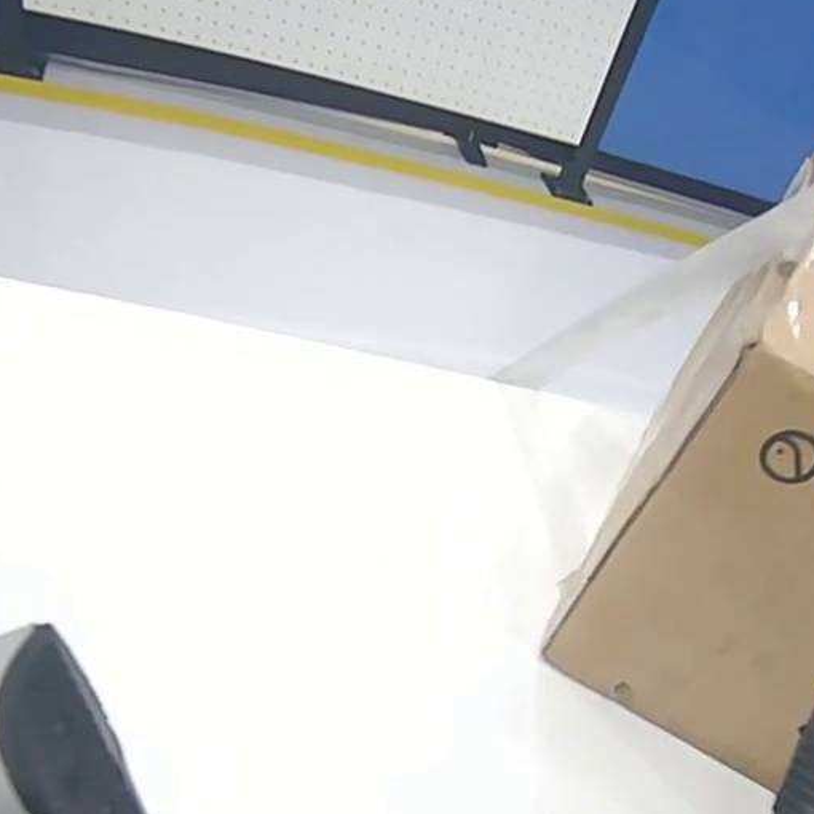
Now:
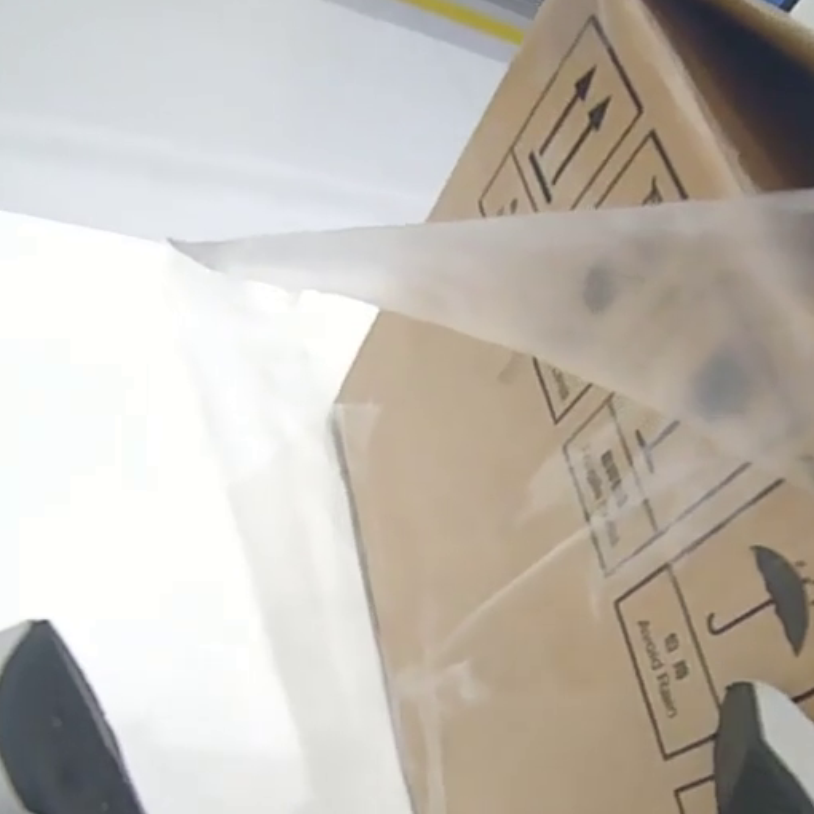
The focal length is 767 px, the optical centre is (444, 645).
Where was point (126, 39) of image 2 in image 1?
[396, 271]
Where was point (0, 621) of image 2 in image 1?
[354, 560]
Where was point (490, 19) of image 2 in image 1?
[697, 235]
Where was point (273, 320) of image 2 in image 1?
[517, 417]
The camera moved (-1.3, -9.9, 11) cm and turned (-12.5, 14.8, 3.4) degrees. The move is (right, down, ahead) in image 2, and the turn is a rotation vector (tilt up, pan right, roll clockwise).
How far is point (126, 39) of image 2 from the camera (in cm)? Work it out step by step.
Same point in image 1: (396, 271)
Lens distortion: too large to triangulate
Depth by eye ≈ 127.8 cm
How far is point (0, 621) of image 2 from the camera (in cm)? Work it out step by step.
Same point in image 1: (354, 560)
Lens distortion: too large to triangulate
Depth by eye ≈ 19.8 cm
